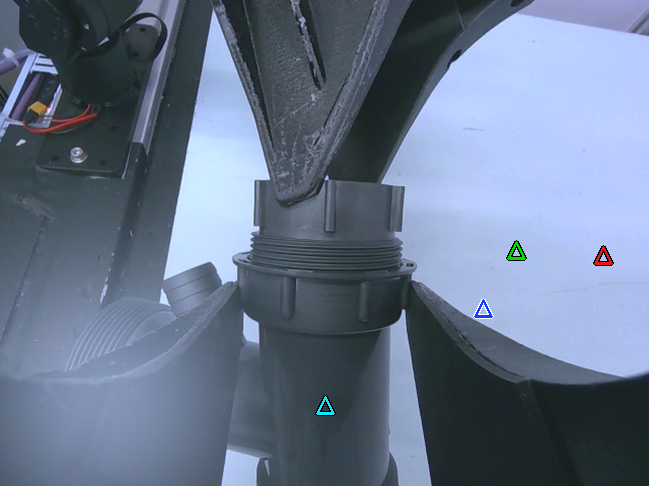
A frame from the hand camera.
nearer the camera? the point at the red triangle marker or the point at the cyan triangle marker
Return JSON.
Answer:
{"answer": "point at the cyan triangle marker"}
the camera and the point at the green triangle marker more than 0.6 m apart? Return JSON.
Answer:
{"answer": false}
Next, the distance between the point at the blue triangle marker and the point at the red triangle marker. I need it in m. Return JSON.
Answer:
{"answer_m": 0.165}
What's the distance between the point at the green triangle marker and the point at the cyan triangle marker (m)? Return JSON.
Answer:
{"answer_m": 0.337}
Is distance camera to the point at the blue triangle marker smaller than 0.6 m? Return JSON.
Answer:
{"answer": true}
